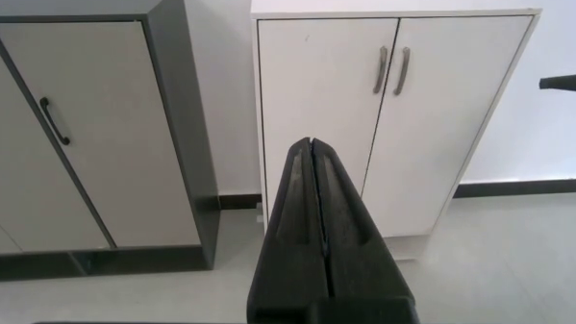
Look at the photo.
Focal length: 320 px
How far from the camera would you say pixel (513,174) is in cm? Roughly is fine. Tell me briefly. Maybe 115 centimeters.
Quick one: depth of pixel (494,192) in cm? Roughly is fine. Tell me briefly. Approximately 117 centimeters.
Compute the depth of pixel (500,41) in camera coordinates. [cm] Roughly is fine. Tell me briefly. I'd say 54 centimeters.
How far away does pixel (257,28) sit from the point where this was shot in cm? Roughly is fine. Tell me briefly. It's about 49 centimeters away.
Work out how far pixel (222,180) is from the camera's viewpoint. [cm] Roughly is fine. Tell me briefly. Pixel (222,180) sits about 104 centimeters away.
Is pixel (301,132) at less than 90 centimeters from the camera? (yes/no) Yes.
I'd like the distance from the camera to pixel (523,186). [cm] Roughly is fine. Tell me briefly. Maybe 117 centimeters.
